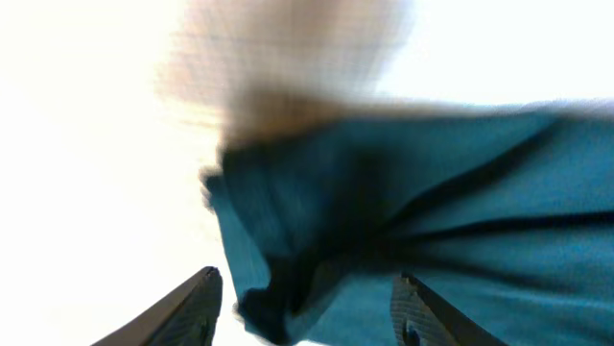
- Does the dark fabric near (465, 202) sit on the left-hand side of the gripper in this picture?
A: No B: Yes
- A
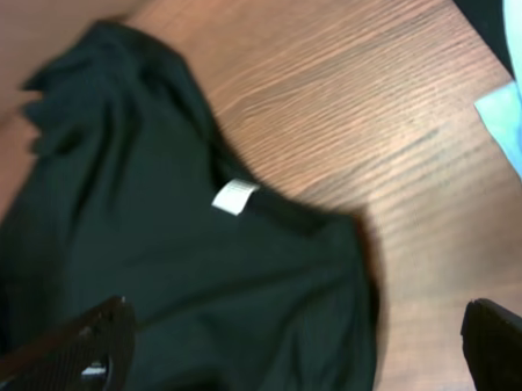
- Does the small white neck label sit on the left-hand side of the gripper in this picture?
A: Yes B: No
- A
